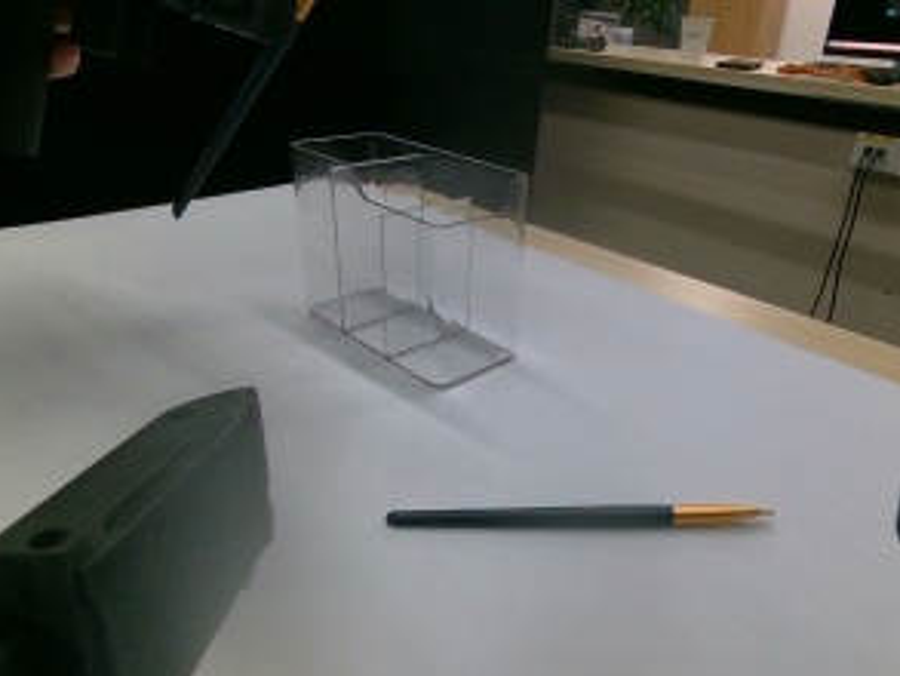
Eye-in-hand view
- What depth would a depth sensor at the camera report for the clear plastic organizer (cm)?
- 31.1 cm
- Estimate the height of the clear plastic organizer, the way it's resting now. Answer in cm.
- 9.7 cm
